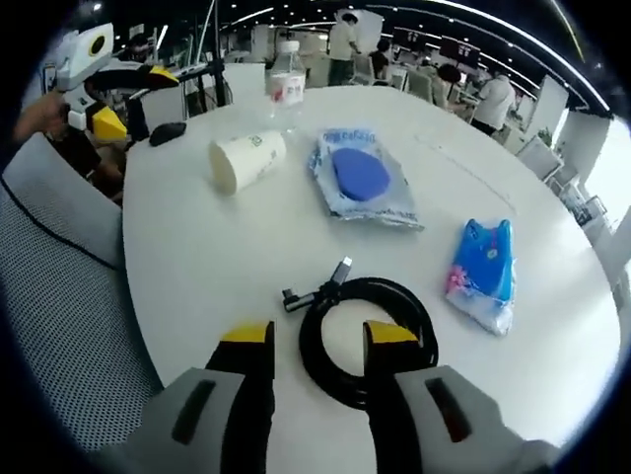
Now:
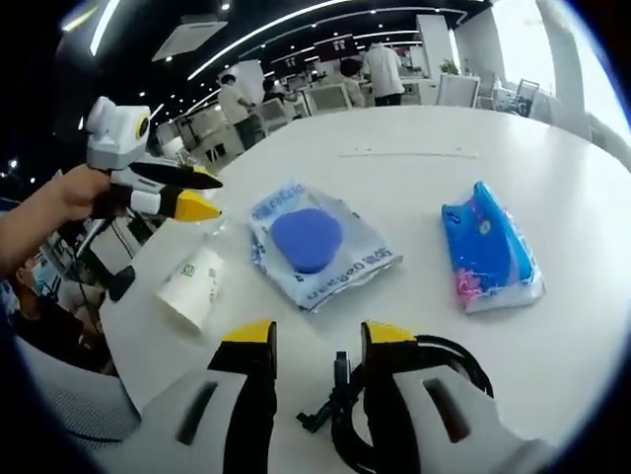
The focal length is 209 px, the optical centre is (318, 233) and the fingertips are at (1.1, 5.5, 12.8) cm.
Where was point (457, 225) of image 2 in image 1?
[473, 239]
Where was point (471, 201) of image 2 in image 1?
[493, 230]
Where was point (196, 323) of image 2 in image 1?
[237, 186]
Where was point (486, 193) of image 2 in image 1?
[508, 231]
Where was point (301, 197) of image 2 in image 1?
[369, 146]
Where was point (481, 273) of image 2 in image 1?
[472, 279]
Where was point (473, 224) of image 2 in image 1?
[485, 247]
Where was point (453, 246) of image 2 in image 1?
[461, 249]
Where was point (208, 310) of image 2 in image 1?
[251, 182]
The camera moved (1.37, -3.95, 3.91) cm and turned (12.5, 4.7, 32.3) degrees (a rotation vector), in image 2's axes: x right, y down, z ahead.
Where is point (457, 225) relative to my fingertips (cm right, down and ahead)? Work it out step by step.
Match in image 1: (473, 239)
Lens distortion: too large to triangulate
Estimated depth ≈ 18.7 cm
Right of the camera ≈ 14.9 cm
Down from the camera ≈ -0.8 cm
Offset = (right, down, depth) - fingertips = (14.9, -0.8, 18.7) - (1.1, 5.5, 12.8) = (13.8, -6.3, 5.9) cm
If I closed now, would that point be between the fingertips? no
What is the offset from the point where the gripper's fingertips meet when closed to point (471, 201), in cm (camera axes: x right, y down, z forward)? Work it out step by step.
Match in image 1: (493, 230)
Lens distortion: too large to triangulate
Estimated depth ≈ 18.7 cm
Right of the camera ≈ 17.2 cm
Down from the camera ≈ -3.5 cm
Offset = (right, down, depth) - fingertips = (17.2, -3.5, 18.7) - (1.1, 5.5, 12.8) = (16.1, -9.0, 5.9) cm
If I closed now, would that point be between the fingertips? no
